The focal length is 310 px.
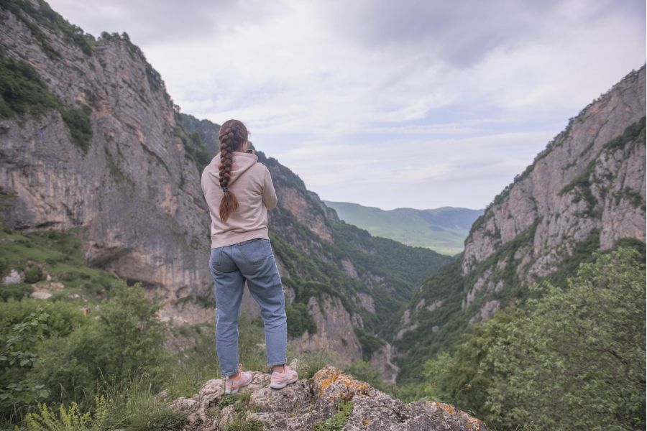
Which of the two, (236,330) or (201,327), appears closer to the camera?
(236,330)

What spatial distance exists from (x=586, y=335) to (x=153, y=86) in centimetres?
6849

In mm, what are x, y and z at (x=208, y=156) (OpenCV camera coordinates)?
(-27219, -13908, 73688)

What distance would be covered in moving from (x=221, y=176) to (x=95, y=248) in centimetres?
3987

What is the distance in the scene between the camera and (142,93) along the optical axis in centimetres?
5012

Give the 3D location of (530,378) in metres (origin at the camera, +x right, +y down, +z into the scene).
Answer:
(8.29, 6.56, 12.45)

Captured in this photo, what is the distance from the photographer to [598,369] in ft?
34.9

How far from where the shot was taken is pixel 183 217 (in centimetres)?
4800

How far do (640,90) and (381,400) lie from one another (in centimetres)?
10767

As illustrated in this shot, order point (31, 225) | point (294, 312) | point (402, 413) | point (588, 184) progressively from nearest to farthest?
1. point (402, 413)
2. point (31, 225)
3. point (294, 312)
4. point (588, 184)

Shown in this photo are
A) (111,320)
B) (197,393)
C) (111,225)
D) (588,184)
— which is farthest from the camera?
(588,184)

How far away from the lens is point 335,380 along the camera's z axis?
12.9ft

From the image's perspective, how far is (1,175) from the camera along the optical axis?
27.2m

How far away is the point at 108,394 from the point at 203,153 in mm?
73671

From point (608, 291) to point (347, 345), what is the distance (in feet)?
223

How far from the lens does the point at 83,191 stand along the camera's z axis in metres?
34.2

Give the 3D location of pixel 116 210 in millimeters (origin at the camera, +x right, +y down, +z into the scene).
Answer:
(-24888, -561, 37250)

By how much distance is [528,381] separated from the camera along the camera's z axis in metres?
12.1

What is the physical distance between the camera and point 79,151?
114 feet

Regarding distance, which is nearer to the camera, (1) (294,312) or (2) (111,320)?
(2) (111,320)

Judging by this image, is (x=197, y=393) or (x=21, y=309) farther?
(x=21, y=309)

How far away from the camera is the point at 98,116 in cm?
4000

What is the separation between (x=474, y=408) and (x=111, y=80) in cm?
5550
